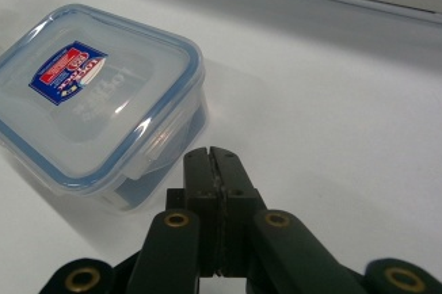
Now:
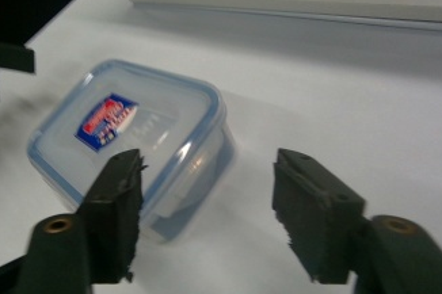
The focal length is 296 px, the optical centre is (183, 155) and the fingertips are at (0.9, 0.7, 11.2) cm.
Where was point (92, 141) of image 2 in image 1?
[51, 92]
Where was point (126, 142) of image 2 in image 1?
[92, 96]
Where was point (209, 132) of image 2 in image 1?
[187, 90]
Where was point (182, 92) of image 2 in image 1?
[158, 46]
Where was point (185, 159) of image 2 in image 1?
[159, 118]
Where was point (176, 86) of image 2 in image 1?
[152, 39]
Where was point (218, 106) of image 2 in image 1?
[198, 66]
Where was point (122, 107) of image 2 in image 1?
[88, 58]
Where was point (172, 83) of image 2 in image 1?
[148, 35]
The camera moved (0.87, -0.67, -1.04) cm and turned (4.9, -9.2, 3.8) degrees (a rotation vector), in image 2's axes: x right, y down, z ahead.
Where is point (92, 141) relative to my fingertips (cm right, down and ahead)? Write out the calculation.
Match in image 1: (51, 92)
Lens distortion: small
Without the rotation = (51, 92) rotated by (-4.9, 9.2, -3.8) degrees = (103, 128)
Disparity in y = 128 - 141 = -13 px
Pixels from centre = 128 - 155 = -27 px
Depth = (focal length * move down - pixels from centre * move ahead) / disparity = (296 * (-0.67) - (-27) * (-1.04)) / (-13) = (-198.32 - 28.08) / (-13) = -226.4 / (-13) = 17.4 cm
Right of the camera = (x - centre x) * depth / focal length = (92 - 183) * 17.4 / 296 = -5.3 cm
Down from the camera = (y - centre y) * depth / focal length = (141 - 155) * 17.4 / 296 = -0.8 cm
Offset = (right, down, depth) - fingertips = (-5.3, -0.8, 17.4) - (0.9, 0.7, 11.2) = (-6.2, -1.5, 6.2) cm
If I closed now, would that point be between the fingertips? no
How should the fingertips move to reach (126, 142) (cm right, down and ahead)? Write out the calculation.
Match in image 1: (92, 96)
Lens distortion: small
Without the rotation = (92, 96) rotated by (-4.9, 9.2, -3.8) degrees = (140, 128)
Disparity in x = 140 - 126 = 14 px
Pixels from centre = 140 - 183 = -43 px
Depth = (focal length * move right - pixels from centre * move ahead) / disparity = (296 * 0.87 - (-43) * (-1.04)) / 14 = (257.52 - 44.72) / 14 = 212.8 / 14 = 15.2 cm
Right of the camera = (x - centre x) * depth / focal length = (126 - 183) * 15.2 / 296 = -2.9 cm
Down from the camera = (y - centre y) * depth / focal length = (142 - 155) * 15.2 / 296 = -0.7 cm
Offset = (right, down, depth) - fingertips = (-2.9, -0.7, 15.2) - (0.9, 0.7, 11.2) = (-3.8, -1.4, 4.0) cm
If I closed now, would that point be between the fingertips? no
